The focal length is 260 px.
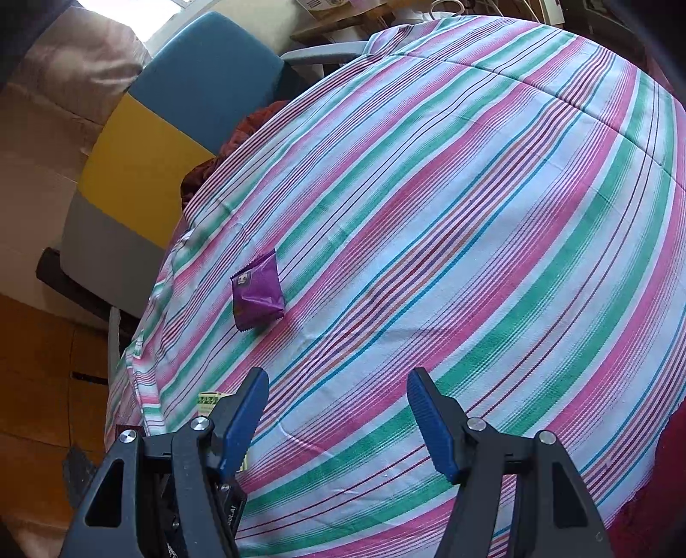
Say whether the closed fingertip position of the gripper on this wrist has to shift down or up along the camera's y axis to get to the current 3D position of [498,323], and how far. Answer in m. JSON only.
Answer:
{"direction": "up", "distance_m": 0.023}

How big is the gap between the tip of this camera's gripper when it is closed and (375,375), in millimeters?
38

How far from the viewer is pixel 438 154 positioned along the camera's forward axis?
176mm

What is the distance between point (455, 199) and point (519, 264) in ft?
0.213

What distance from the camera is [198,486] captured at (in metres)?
0.046

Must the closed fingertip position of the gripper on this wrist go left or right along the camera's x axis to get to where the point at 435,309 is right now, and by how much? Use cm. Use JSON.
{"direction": "right", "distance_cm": 5.8}

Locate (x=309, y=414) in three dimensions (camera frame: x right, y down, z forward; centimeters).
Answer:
(-2.0, 8.1, 17.4)

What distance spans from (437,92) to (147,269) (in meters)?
1.030

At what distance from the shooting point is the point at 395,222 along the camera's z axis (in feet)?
0.597

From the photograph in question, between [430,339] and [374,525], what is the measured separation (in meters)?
0.127

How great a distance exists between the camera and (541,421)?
0.313 ft

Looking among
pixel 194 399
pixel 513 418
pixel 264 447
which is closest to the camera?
pixel 513 418

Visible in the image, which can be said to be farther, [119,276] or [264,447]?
[119,276]

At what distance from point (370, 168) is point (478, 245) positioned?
0.121m

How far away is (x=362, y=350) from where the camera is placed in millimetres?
168

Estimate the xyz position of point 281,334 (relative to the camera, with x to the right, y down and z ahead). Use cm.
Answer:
(-4.6, 2.8, 21.0)

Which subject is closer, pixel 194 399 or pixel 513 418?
pixel 513 418

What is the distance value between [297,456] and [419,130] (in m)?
0.286

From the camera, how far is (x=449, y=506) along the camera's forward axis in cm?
10.4

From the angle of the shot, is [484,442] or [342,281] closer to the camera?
[484,442]

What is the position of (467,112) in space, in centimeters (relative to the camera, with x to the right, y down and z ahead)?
(11.7, -16.8, 17.1)

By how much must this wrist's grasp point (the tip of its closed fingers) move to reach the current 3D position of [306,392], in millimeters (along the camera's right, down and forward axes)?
(-23, 30, 51)

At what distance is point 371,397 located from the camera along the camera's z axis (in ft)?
0.509

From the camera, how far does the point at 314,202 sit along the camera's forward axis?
23.5 cm

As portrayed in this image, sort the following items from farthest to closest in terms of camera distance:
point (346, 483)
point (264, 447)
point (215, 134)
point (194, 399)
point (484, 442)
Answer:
point (215, 134) > point (194, 399) > point (264, 447) > point (346, 483) > point (484, 442)

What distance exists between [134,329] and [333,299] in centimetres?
117.6

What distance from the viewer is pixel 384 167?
20.3 cm
